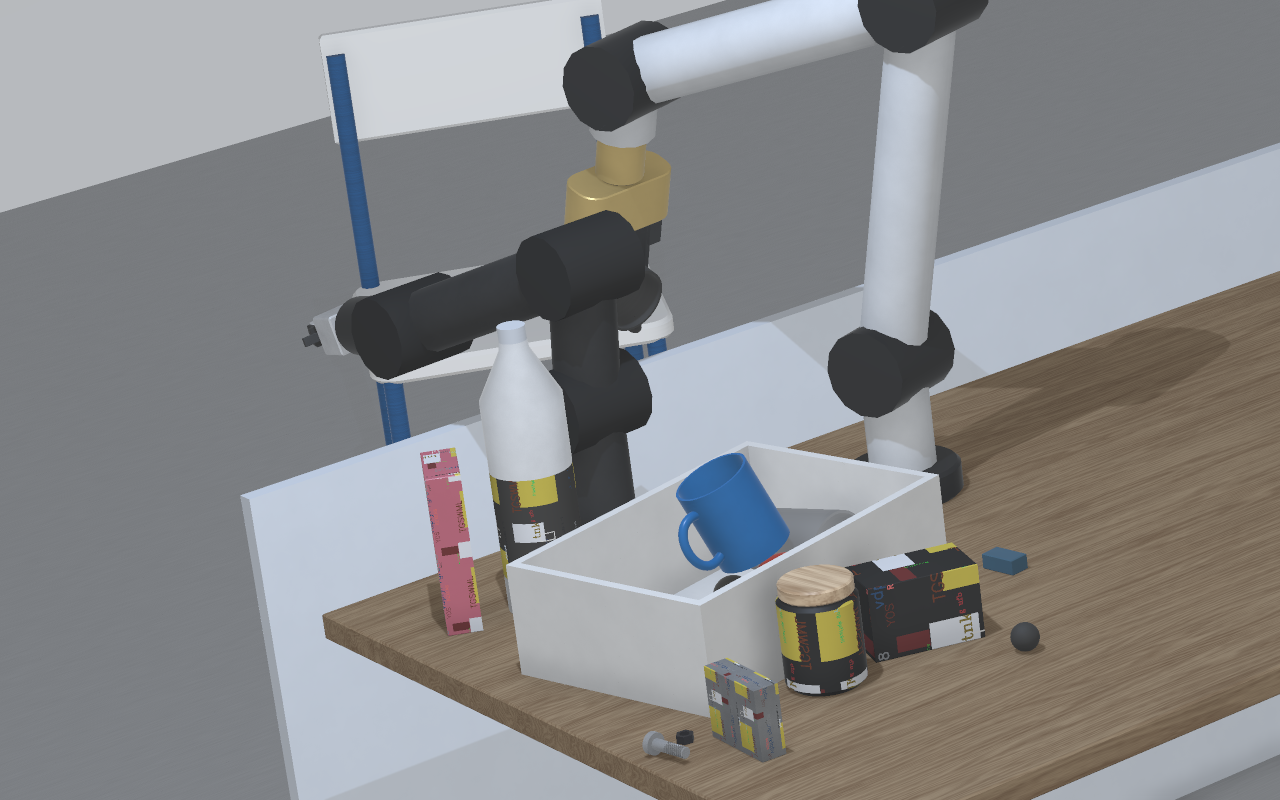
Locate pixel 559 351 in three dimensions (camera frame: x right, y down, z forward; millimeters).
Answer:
(-86, -52, 4685)

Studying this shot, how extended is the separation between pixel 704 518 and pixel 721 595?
0.193 metres

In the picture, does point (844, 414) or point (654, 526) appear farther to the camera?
point (844, 414)

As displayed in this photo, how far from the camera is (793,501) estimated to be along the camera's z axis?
4.673 meters

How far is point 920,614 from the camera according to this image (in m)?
4.394

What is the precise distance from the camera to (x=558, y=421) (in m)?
4.571

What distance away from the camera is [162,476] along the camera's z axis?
288.16 inches

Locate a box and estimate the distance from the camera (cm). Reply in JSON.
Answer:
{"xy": [745, 709], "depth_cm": 419.9}

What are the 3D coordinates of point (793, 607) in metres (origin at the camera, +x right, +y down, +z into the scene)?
(0.150, 0.203, 4.309)

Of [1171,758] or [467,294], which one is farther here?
[1171,758]

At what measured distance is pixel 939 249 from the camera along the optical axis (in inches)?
313.35

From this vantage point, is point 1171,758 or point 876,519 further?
point 1171,758

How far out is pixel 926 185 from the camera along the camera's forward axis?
4.661 meters

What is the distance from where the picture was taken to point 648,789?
166.50 inches

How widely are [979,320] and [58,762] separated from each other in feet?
5.423

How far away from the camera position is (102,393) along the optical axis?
7781 mm

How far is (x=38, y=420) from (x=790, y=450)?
3255mm

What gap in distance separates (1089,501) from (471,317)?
2.279 ft
